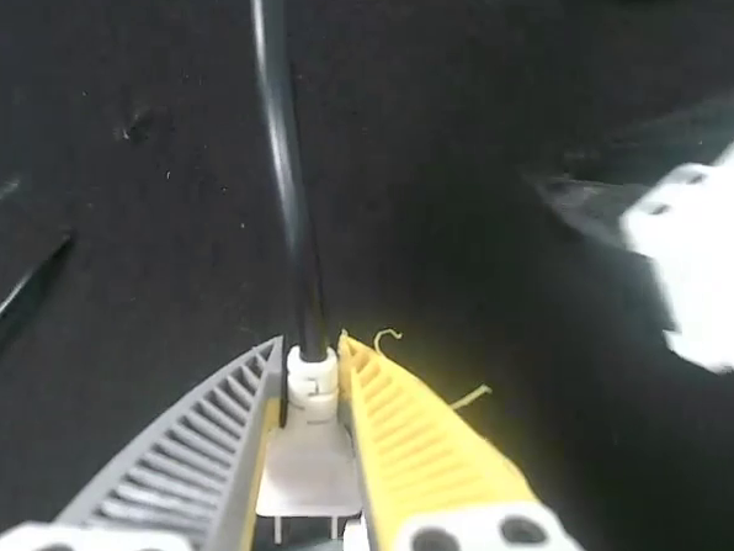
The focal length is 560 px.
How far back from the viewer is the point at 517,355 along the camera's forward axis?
21.0 cm

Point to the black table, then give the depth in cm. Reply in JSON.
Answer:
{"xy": [490, 148], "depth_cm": 23.2}

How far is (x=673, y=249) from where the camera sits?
12.7 centimetres

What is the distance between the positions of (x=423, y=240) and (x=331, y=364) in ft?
0.361

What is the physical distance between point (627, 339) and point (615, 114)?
0.092 metres

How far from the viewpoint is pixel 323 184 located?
0.769 feet

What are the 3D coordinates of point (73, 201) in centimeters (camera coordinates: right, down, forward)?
(-12.8, -3.2, 24.3)

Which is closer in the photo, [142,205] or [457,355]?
[457,355]

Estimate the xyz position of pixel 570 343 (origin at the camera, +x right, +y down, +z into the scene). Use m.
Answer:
(0.075, 0.025, 0.209)

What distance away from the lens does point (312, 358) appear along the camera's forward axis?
0.401 ft

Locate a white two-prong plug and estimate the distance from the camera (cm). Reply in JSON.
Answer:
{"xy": [308, 460], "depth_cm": 12.6}

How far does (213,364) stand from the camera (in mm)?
218

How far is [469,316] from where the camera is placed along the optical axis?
8.46 inches

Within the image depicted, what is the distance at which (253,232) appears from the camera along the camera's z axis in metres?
0.232

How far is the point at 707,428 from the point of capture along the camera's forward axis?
19.8cm

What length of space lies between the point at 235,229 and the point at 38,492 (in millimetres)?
124

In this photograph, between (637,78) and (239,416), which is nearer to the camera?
(239,416)

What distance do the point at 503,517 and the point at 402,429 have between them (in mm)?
29

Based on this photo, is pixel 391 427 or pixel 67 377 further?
pixel 67 377
